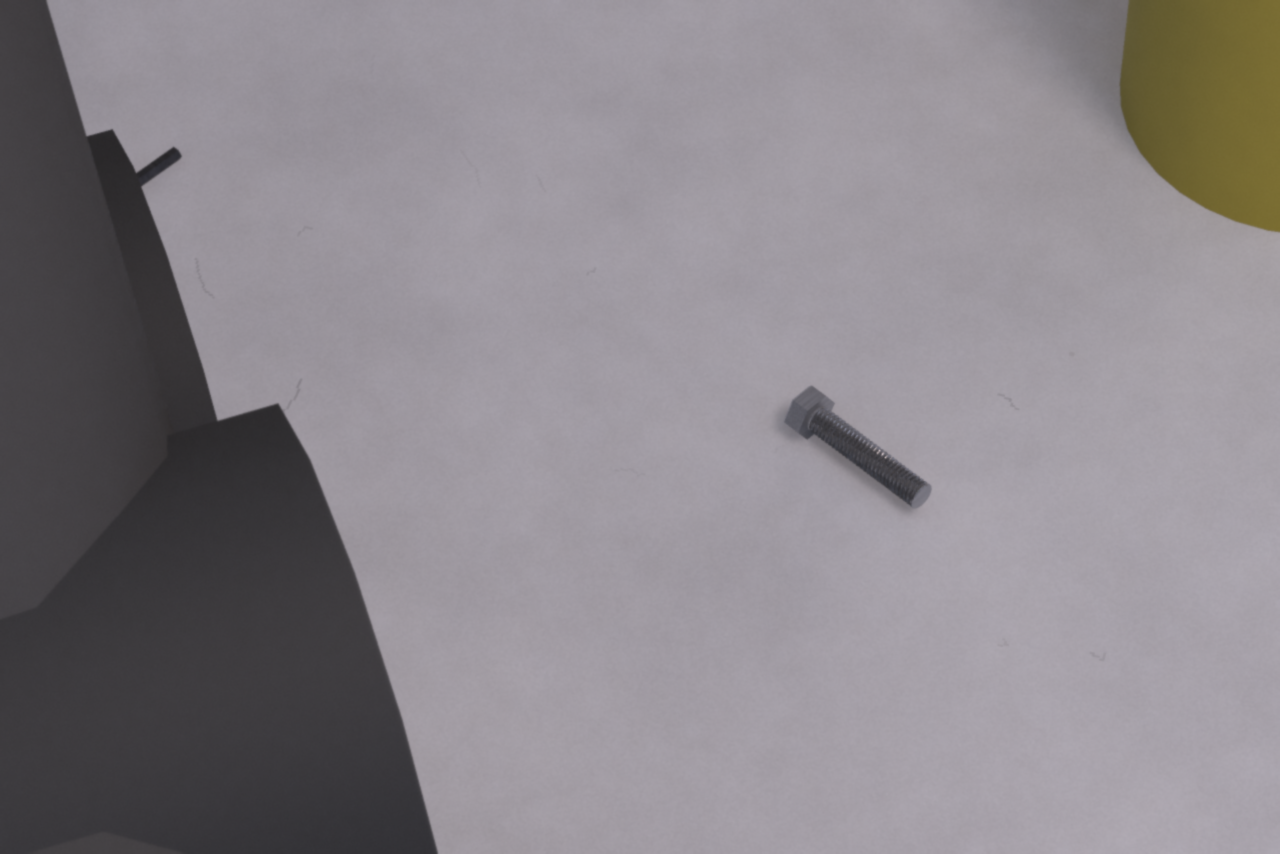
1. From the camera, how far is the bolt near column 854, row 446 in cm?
About 75.6 centimeters from the camera.
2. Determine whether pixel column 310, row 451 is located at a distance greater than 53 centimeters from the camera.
Yes.
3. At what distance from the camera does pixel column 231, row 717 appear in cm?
Pixel column 231, row 717 sits about 43.3 centimeters away.
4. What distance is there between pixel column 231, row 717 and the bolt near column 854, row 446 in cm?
It comes to 33.7 centimeters.
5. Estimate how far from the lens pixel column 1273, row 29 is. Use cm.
Maybe 75.4 centimeters.
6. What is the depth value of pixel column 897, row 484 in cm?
That's 75.1 centimeters.
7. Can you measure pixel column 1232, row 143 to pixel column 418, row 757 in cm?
Somewhere around 21.5 centimeters.
